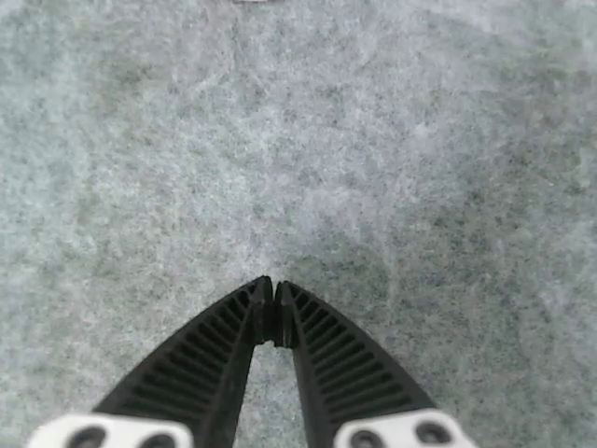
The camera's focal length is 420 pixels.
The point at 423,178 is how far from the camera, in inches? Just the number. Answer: 5.7
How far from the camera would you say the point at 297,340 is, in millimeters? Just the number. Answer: 108
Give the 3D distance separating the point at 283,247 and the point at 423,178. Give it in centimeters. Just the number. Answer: 5.4
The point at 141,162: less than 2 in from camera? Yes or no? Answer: no
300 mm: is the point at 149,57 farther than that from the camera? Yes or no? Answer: no
